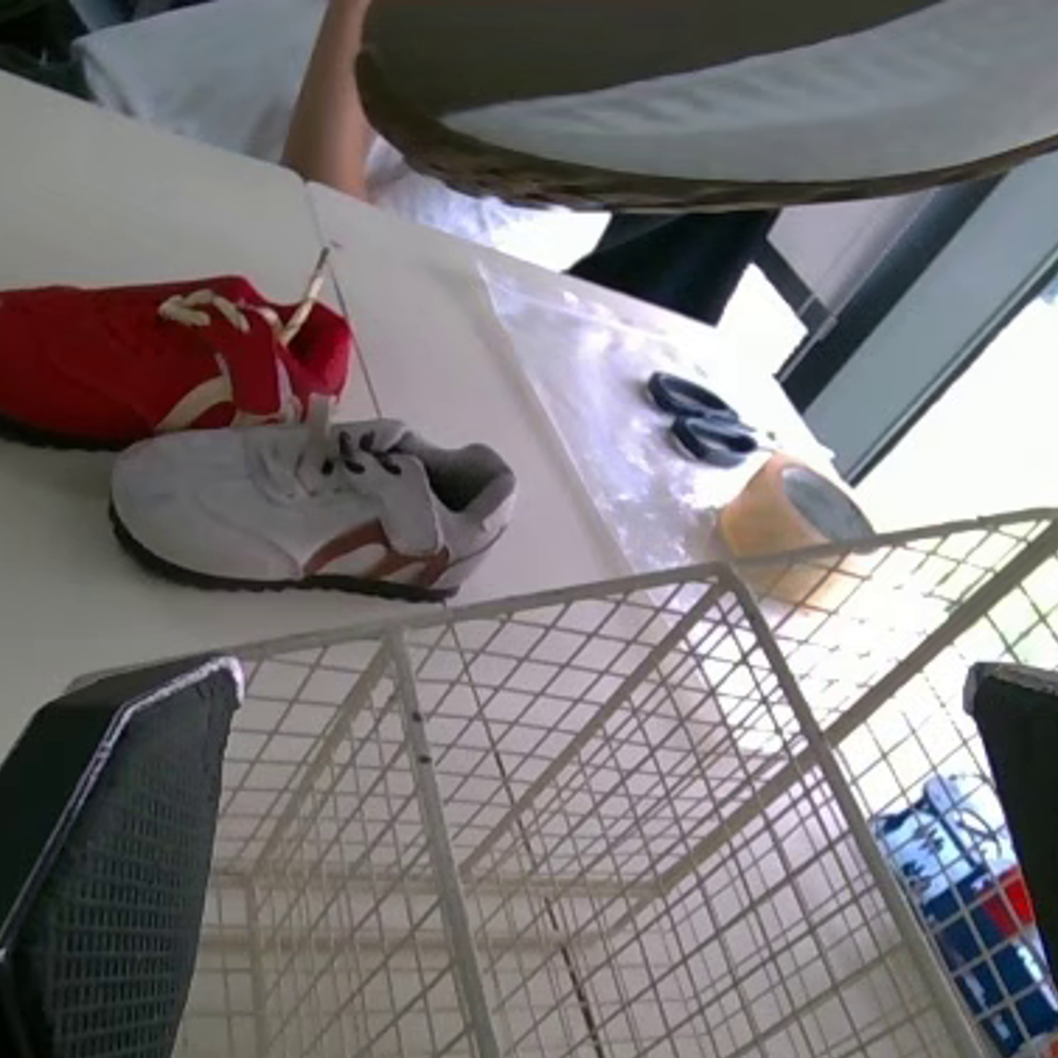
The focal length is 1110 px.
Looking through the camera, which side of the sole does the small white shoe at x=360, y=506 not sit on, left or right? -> left
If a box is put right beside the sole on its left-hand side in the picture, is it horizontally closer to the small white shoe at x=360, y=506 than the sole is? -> no
